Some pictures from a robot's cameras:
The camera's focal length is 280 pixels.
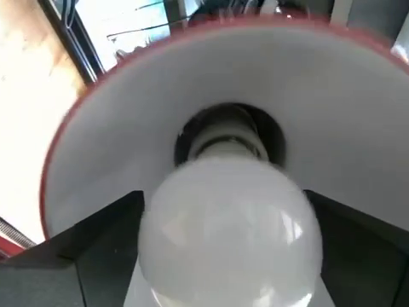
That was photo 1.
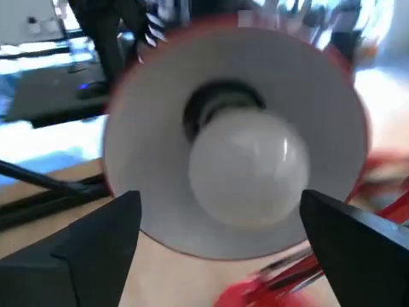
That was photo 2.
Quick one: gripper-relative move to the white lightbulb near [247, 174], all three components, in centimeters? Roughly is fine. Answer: right by 1, then up by 0, then forward by 2
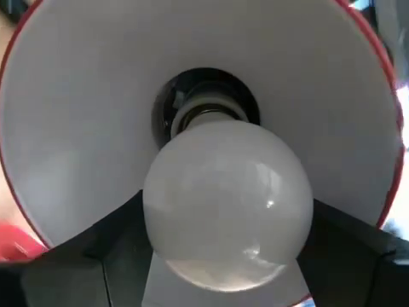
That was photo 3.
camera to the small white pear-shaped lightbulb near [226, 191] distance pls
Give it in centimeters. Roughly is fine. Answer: 7
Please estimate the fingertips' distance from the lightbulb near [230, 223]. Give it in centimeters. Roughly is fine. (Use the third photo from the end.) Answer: 4
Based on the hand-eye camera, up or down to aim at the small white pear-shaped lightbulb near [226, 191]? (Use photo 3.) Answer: up
